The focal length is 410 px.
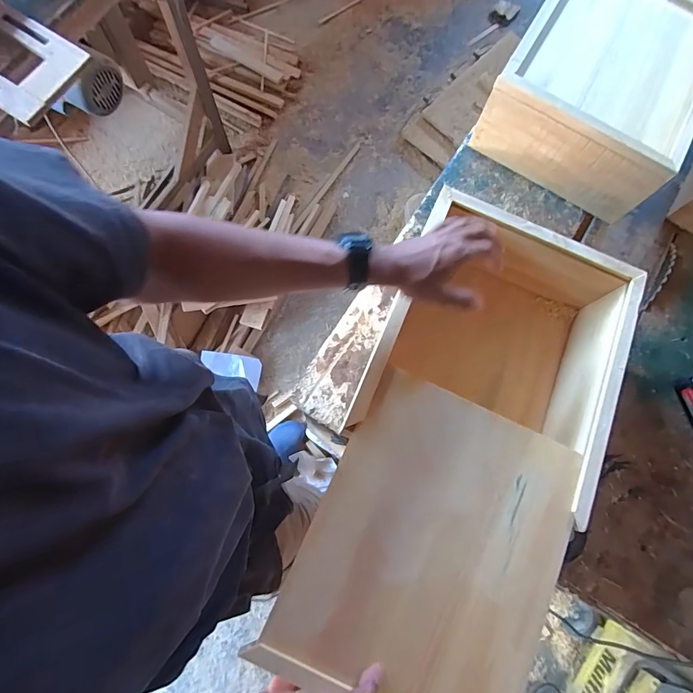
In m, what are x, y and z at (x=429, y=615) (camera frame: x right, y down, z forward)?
(0.090, 0.289, 0.436)

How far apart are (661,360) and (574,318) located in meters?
0.172

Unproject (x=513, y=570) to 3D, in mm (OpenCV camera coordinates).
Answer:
(188, 251, 450)

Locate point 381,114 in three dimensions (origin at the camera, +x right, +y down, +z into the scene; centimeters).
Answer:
(14.9, -96.3, 170.6)

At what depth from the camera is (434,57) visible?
5.759ft

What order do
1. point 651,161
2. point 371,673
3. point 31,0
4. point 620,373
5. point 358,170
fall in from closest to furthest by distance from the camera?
point 371,673 < point 620,373 < point 651,161 < point 31,0 < point 358,170

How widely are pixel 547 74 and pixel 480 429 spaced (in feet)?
1.846

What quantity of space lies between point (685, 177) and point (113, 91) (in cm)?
154.8

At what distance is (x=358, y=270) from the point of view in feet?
1.455

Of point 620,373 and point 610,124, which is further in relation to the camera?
point 610,124

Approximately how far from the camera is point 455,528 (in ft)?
1.520

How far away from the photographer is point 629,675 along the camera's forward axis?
3.477 ft

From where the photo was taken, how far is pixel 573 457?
491 millimetres

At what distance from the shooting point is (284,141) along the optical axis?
165.7 cm

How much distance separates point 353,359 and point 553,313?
0.343 m

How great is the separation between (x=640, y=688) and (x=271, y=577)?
1.126 metres

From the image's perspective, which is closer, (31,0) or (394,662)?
(394,662)

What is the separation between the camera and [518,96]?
24.60 inches

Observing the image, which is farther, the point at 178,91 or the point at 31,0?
the point at 178,91

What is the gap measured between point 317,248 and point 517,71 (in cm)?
47.1

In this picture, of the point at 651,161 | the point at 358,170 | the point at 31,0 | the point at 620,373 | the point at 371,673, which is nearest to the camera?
the point at 371,673

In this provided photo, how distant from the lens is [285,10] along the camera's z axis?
174.1 centimetres

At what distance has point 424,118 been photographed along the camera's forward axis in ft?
5.354
